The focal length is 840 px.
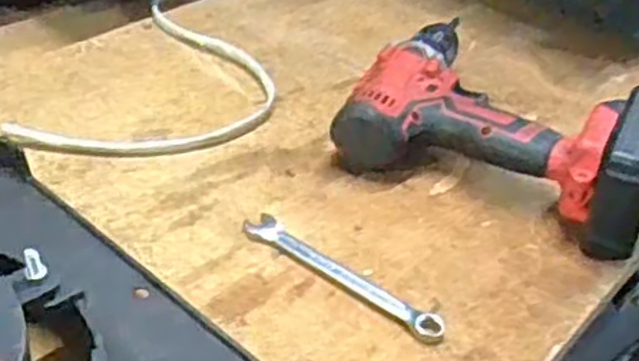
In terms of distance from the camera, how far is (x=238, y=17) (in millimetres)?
732

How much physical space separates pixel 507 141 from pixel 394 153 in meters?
0.071

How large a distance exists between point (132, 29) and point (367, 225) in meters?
0.302

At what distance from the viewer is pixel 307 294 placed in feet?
1.521

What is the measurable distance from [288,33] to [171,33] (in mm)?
100

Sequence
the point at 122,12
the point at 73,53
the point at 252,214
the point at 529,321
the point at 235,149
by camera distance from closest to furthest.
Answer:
1. the point at 529,321
2. the point at 252,214
3. the point at 235,149
4. the point at 73,53
5. the point at 122,12

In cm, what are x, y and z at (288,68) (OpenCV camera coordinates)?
(-2.5, -9.0, 67.0)

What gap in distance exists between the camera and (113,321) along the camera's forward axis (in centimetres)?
40.8

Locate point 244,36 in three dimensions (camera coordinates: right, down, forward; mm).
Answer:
(-63, -121, 704)

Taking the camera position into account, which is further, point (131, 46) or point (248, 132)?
point (131, 46)

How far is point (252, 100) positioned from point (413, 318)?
24.3cm

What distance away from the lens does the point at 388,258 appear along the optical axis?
0.496 m

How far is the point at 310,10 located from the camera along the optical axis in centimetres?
76.0

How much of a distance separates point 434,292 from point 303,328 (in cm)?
8.2

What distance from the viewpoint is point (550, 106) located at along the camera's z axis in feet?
2.187

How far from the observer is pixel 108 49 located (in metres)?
0.667

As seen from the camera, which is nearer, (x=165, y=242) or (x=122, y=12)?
(x=165, y=242)

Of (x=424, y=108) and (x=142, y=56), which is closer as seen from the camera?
(x=424, y=108)

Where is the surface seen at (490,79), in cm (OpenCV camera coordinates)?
(14.1, -8.3, 69.8)

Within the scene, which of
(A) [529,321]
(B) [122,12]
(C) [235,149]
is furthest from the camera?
(B) [122,12]

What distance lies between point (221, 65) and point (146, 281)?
269 millimetres

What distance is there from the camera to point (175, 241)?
493 millimetres

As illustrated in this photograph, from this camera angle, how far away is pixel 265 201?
1.733 ft
